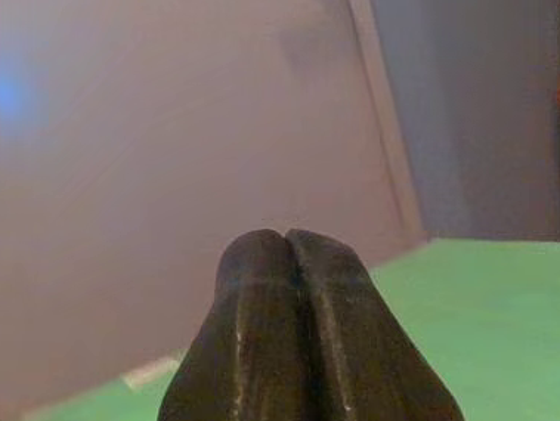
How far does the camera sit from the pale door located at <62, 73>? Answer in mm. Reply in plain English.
The estimated depth of the pale door located at <62, 73> from the camera is 818 millimeters.
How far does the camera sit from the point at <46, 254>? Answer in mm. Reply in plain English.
The estimated depth of the point at <46, 254> from the camera is 823 millimeters.
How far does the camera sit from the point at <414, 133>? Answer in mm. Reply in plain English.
The estimated depth of the point at <414, 133> from the camera is 1019 millimeters.
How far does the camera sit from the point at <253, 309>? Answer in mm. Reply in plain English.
The estimated depth of the point at <253, 309> from the camera is 69 millimeters.
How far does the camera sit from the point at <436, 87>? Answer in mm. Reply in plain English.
The estimated depth of the point at <436, 87> from the camera is 1025 millimeters.
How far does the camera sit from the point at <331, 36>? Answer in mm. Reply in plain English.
The estimated depth of the point at <331, 36> from the camera is 954 millimeters.
